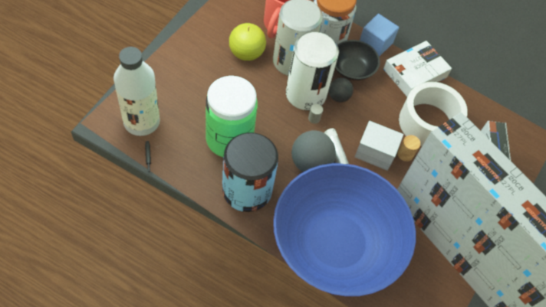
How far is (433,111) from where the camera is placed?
1.039 meters

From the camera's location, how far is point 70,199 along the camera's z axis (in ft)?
6.019

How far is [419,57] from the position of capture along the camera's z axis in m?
1.060

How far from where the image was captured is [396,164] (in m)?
0.983

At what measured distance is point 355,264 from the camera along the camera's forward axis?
89.0 cm

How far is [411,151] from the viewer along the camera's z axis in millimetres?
960

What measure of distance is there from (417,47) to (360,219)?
1.100 ft

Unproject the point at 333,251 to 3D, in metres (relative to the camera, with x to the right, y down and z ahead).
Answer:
(0.086, 0.140, 0.897)

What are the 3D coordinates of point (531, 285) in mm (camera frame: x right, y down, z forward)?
(316, 162, 776)

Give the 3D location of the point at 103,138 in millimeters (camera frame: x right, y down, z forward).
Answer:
(-261, -24, 960)

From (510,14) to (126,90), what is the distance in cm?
72.6

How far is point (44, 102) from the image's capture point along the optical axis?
6.531 feet

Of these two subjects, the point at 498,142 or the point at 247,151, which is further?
the point at 498,142

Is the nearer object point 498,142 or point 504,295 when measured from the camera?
point 504,295

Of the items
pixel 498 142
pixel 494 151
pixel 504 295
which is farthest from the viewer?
pixel 498 142

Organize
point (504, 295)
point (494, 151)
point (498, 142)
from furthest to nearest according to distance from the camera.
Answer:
1. point (498, 142)
2. point (504, 295)
3. point (494, 151)

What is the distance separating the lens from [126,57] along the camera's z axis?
840mm

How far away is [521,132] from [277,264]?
92.3cm

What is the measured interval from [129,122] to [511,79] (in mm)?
647

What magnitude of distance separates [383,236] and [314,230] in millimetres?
98

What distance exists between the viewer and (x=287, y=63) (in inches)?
40.05

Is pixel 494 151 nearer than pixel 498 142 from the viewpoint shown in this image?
Yes

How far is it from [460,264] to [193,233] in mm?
1054
